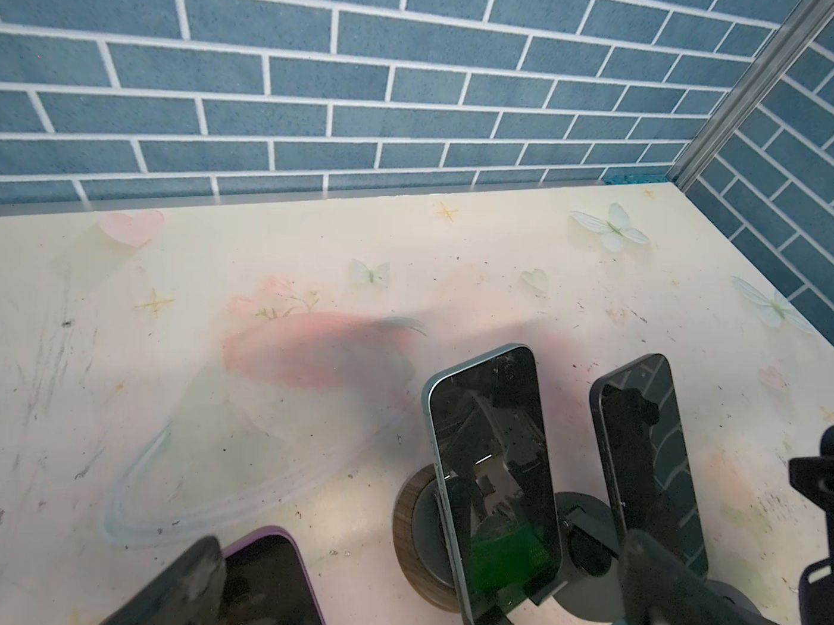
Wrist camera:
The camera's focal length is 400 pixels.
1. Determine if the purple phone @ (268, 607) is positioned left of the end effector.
yes
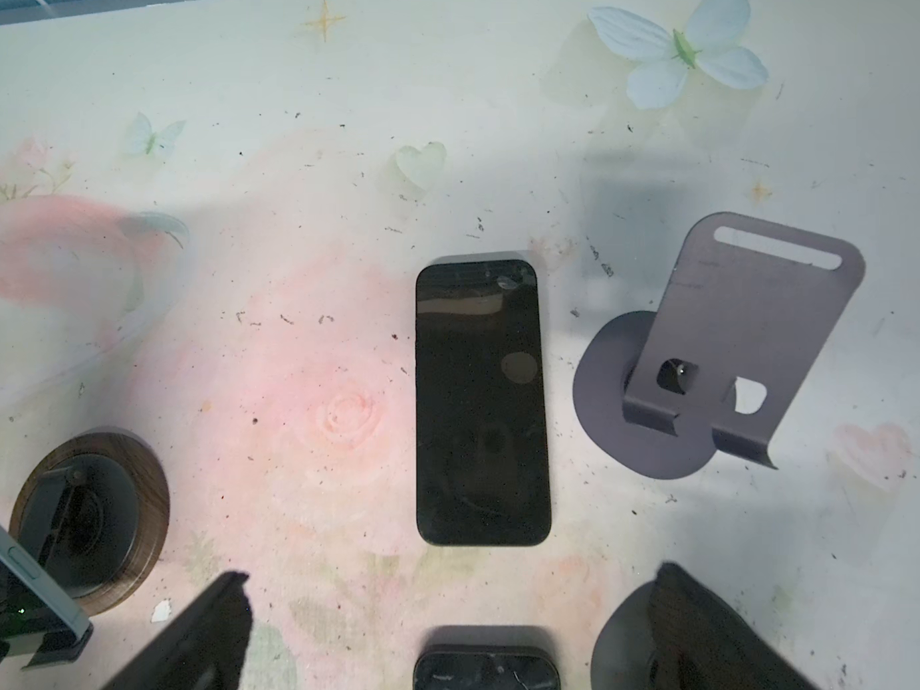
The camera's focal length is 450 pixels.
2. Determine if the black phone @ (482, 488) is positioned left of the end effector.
no
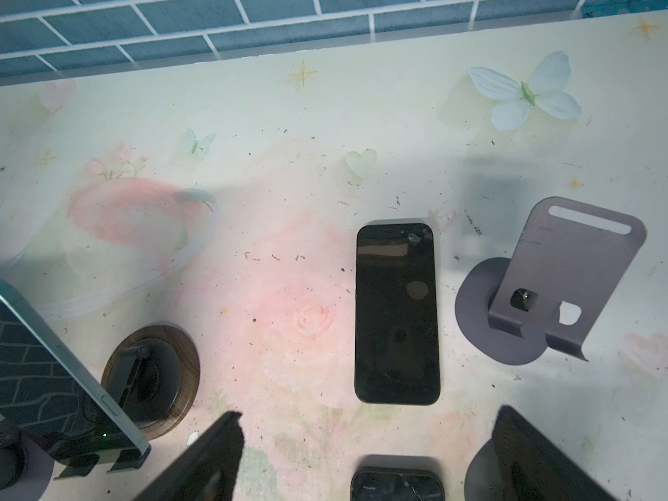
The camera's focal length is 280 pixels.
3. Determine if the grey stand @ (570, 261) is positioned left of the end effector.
no
